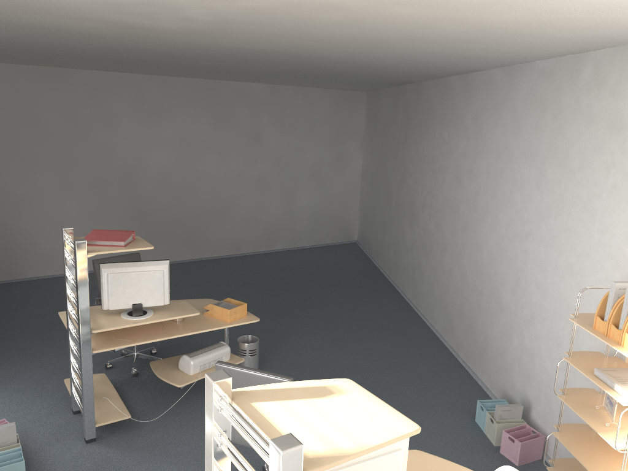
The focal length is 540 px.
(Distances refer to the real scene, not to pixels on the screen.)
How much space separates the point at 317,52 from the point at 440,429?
3257 millimetres

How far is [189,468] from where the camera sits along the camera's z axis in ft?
12.7

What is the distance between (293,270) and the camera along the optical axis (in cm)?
894

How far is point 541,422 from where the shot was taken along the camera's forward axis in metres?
4.25

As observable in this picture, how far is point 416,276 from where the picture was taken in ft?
24.2

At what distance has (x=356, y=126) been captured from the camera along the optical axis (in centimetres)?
1060

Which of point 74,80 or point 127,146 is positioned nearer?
point 74,80

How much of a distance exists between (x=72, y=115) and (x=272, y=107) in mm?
3274

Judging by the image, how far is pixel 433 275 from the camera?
21.9 feet

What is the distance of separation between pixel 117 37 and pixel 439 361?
4.32 metres

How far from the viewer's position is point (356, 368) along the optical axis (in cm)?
551

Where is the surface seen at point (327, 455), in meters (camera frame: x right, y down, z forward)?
(0.04, 0.67, 1.65)

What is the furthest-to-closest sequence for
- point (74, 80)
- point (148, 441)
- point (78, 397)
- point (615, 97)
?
point (74, 80) → point (78, 397) → point (148, 441) → point (615, 97)

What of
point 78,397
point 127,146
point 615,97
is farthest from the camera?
point 127,146

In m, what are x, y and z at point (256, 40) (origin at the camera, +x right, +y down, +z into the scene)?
(-0.42, -1.40, 3.90)

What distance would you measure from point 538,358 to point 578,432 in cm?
97

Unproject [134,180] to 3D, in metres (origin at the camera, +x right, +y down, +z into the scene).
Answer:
(-2.78, -0.85, 8.43)

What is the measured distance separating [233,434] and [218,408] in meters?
1.56

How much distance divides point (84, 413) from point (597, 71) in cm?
436

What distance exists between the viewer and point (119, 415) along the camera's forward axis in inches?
167

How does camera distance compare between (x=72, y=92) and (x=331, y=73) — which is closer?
(x=331, y=73)

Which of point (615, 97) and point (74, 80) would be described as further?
point (74, 80)

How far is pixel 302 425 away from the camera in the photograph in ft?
5.92
